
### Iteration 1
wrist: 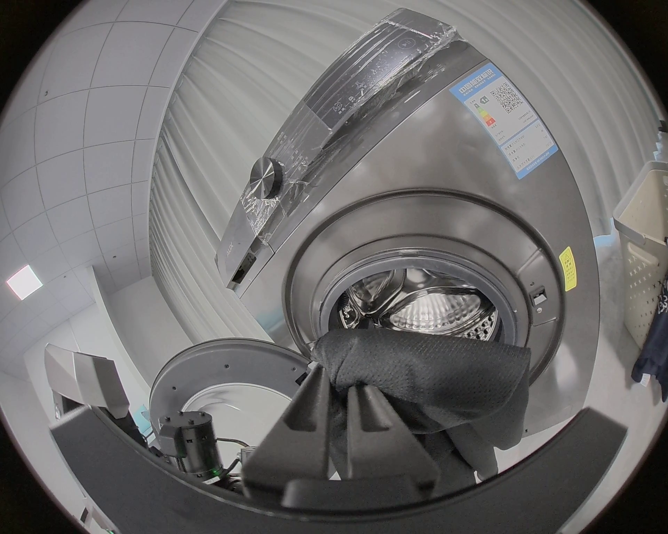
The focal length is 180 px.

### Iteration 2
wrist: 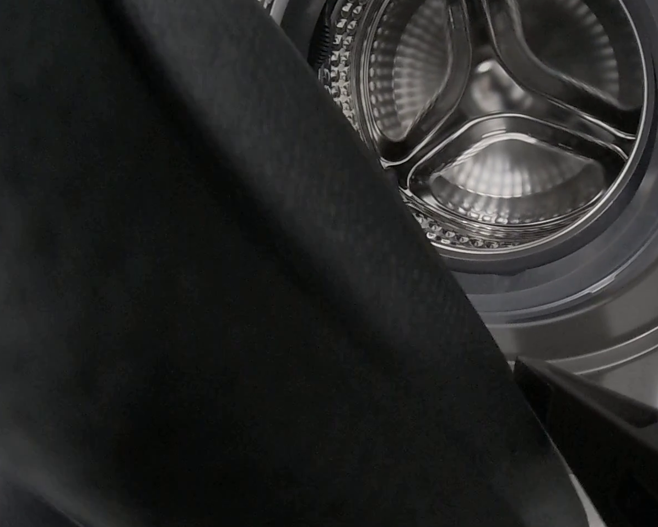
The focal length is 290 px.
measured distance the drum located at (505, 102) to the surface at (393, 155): 9.0 inches
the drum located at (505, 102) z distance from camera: 12.6 inches
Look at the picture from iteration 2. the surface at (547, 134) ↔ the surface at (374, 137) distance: 12.1 inches
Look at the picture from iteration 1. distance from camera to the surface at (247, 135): 31.0 inches
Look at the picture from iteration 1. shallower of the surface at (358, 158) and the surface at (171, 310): the surface at (358, 158)
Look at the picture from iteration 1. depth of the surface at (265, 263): 11.9 inches
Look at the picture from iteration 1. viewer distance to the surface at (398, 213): 7.5 inches
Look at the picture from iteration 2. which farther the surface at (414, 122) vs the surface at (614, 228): the surface at (414, 122)
